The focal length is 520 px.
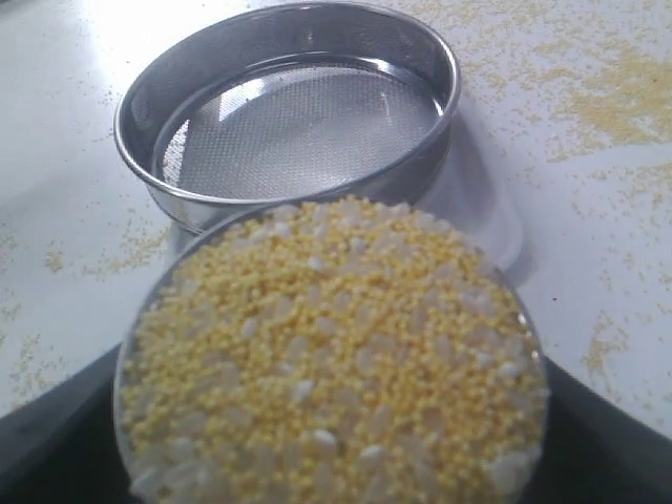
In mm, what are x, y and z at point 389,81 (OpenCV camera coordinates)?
(41, -113, 394)

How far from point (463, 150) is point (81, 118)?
1.081 feet

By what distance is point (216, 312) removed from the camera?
80 millimetres

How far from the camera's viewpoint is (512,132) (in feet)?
1.11

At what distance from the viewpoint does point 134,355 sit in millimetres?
75

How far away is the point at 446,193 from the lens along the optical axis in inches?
12.26

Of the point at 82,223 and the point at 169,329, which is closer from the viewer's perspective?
the point at 169,329

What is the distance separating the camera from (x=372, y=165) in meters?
0.34

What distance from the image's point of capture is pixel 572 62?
374 mm

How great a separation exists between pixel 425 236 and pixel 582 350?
0.591 feet

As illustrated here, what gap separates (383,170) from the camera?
0.26 meters

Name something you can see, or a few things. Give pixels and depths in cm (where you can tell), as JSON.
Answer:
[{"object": "sieve", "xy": [294, 114], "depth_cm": 39.1}, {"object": "grains", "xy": [332, 357]}]

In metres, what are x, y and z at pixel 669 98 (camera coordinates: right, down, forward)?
(0.212, -0.083, 0.330)

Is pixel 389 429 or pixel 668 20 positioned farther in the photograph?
pixel 668 20

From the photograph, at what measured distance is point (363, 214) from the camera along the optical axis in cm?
9.4

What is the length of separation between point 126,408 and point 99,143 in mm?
399

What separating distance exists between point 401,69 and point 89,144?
0.841ft
